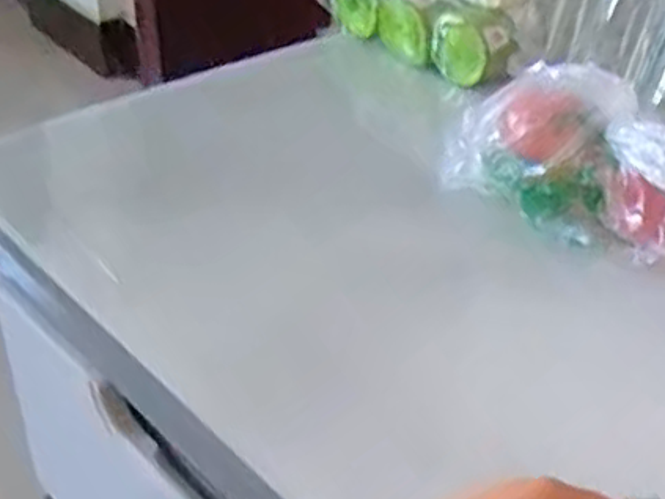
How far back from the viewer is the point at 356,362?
3.511 feet

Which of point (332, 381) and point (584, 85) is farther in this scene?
point (332, 381)

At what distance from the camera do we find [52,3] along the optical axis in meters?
1.837

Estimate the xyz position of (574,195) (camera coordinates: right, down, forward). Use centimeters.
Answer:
(17.9, -4.0, 65.2)

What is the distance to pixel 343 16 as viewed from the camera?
954 millimetres

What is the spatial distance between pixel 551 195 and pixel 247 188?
0.366 m

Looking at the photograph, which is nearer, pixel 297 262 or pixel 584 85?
pixel 584 85

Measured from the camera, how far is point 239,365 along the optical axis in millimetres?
1055

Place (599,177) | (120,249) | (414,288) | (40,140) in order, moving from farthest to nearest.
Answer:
(414,288) → (120,249) → (40,140) → (599,177)

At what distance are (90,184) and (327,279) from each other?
0.279 m

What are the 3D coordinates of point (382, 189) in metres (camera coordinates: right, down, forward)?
(0.054, -0.064, 0.957)

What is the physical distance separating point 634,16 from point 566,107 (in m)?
0.137

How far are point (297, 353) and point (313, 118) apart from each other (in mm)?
293

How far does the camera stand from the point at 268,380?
106.7 centimetres

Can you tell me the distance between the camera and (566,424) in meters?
1.063

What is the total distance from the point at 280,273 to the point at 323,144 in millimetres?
165

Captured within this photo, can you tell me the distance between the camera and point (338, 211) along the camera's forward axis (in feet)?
3.166

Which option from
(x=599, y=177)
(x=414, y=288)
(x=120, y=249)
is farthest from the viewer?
(x=414, y=288)

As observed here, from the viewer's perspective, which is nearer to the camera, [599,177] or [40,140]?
[599,177]

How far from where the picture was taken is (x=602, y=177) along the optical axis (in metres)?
0.639

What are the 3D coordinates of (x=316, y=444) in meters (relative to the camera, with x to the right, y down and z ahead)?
(-0.018, 0.235, 1.102)

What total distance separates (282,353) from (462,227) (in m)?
0.258

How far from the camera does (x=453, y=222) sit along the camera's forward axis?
984 mm
